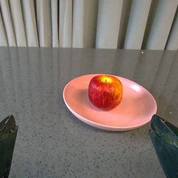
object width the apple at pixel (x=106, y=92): 6.8 cm
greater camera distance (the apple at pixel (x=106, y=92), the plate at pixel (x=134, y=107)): the plate
